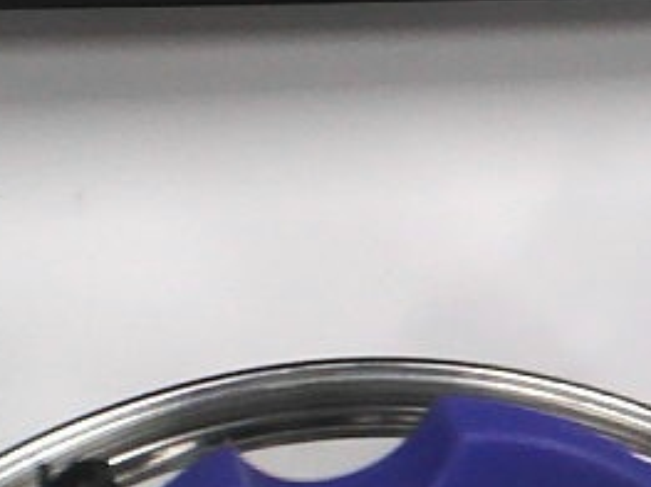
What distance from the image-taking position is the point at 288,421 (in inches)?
5.64

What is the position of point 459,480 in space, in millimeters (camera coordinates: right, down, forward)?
(11, 19, 99)

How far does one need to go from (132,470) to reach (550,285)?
33.5 cm

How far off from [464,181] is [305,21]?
0.083 meters

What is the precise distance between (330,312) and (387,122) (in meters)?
0.072

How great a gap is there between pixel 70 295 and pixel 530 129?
0.546 feet

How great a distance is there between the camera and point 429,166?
1.380 ft

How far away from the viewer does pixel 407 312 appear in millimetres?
441

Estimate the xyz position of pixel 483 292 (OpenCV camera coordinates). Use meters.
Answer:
(0.059, 0.018, 0.447)

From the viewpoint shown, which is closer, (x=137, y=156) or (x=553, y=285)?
(x=137, y=156)

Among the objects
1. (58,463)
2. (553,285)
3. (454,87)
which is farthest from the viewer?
(553,285)

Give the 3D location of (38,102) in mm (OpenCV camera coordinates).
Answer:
(-86, -43, 376)

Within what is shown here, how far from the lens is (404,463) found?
0.104m

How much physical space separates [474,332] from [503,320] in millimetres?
12

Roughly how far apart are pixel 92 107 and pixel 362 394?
0.252 metres

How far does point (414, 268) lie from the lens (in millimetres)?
434

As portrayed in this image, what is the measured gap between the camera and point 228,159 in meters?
0.399

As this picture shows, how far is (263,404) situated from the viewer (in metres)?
0.148

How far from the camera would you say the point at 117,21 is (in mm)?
374

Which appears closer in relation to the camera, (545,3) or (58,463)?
(58,463)

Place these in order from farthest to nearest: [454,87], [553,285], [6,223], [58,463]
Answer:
[553,285] → [454,87] → [6,223] → [58,463]

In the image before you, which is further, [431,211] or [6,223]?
[431,211]

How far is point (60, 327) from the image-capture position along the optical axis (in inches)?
15.97
